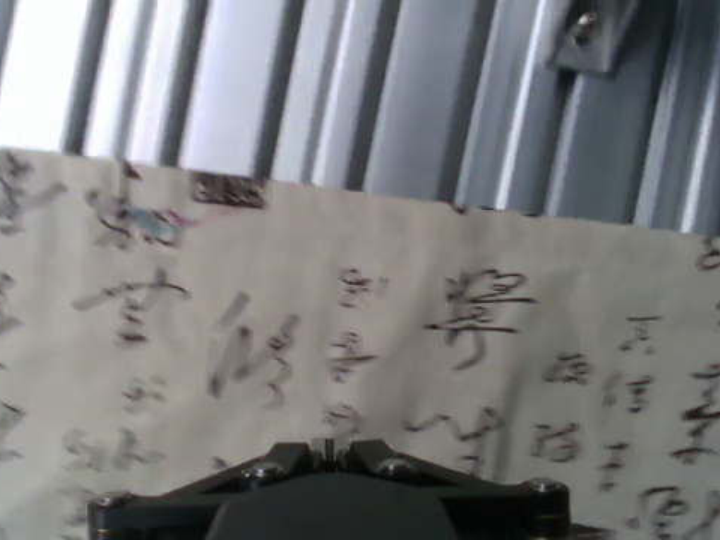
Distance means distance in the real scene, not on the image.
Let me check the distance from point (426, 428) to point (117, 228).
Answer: 155 millimetres
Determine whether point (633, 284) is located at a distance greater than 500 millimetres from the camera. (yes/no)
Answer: no
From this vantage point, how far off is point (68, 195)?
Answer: 280 millimetres
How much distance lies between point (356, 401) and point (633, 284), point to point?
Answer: 127 millimetres
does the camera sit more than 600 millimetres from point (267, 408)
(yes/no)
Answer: no
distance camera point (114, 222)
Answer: 281 millimetres
